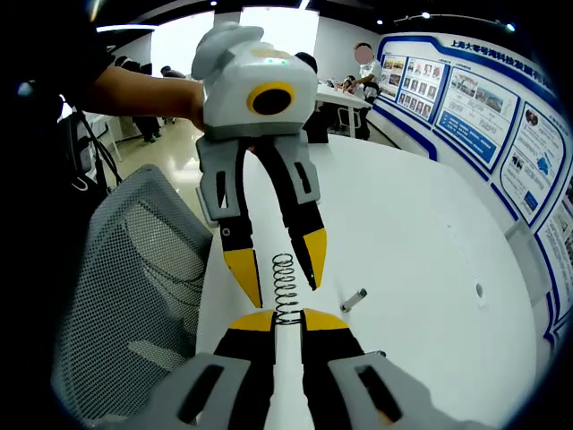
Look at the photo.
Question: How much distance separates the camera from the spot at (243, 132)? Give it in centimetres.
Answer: 12.2 centimeters

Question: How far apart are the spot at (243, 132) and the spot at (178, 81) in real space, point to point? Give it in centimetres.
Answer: 13.4 centimeters

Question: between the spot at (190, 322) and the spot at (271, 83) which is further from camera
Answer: the spot at (190, 322)

